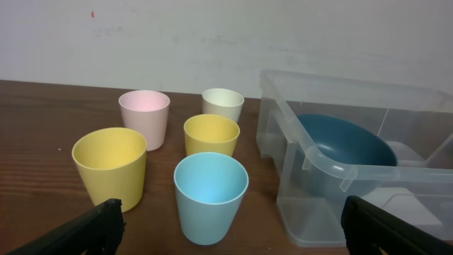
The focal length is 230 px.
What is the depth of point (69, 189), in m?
0.30
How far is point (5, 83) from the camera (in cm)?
51.7
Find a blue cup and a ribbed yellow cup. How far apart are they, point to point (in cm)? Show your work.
Blue cup: at (211, 176), depth ~ 27.6 cm
Ribbed yellow cup: at (109, 151), depth ~ 29.2 cm
Offset in the image plane ~ 13.5 cm
Depth offset = 29.2 - 27.6 = 1.6 cm
Distance = sqrt(offset in the image plane**2 + depth offset**2) = sqrt(13.5**2 + 1.6**2) = 13.6 cm
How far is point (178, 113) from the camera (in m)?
0.51
